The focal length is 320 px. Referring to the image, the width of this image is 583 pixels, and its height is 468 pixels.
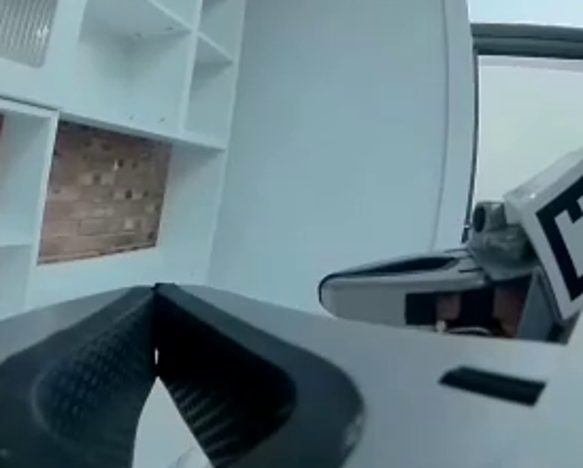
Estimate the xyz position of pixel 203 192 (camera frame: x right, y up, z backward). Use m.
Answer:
(-0.305, 0.139, -1.130)

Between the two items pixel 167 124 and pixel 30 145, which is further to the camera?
pixel 167 124

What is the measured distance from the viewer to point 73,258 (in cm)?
91.6

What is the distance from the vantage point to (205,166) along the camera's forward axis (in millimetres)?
1118

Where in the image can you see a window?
(547, 64)

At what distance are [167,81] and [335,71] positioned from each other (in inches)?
28.54

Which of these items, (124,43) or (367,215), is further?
(367,215)

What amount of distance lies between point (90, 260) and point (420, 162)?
1175mm

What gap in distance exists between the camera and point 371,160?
4.115ft

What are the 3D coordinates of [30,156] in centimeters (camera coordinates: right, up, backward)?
(-47.4, 11.8, -45.3)

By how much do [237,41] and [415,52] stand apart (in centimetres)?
69.0

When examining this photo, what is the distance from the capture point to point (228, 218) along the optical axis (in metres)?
1.398

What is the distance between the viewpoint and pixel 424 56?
1161 millimetres

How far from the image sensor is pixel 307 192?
1.319 meters

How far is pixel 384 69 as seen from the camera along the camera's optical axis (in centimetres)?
119.6

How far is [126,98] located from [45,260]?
0.581m

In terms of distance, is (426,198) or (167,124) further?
(426,198)

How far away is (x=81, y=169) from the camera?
84.2cm
